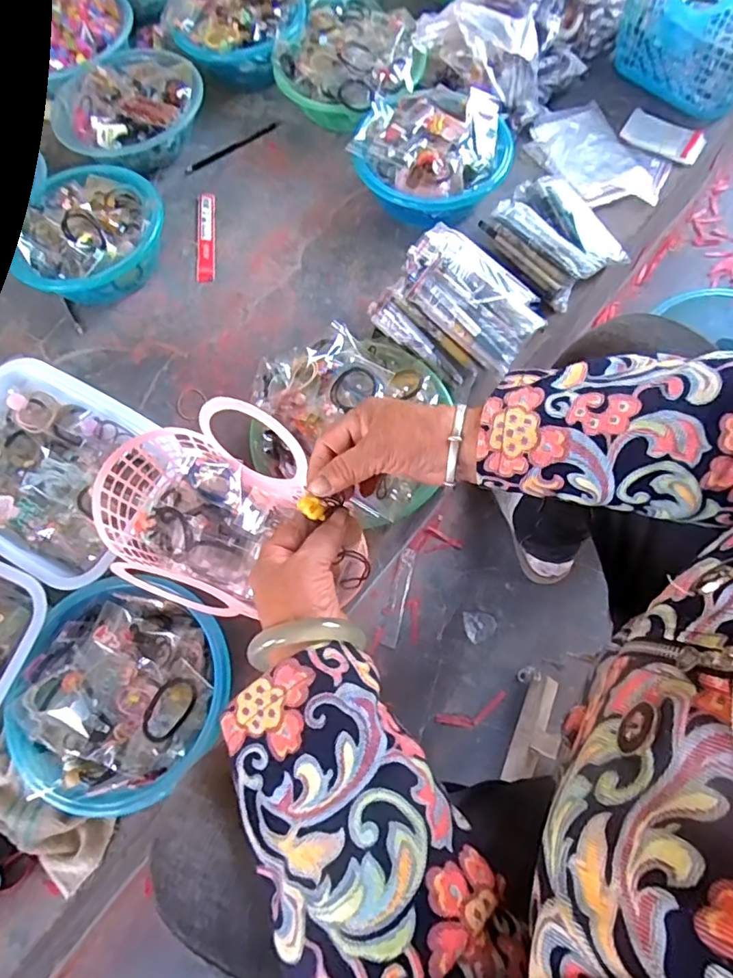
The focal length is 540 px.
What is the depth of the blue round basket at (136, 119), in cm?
89.4
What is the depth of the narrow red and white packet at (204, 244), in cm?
84.0
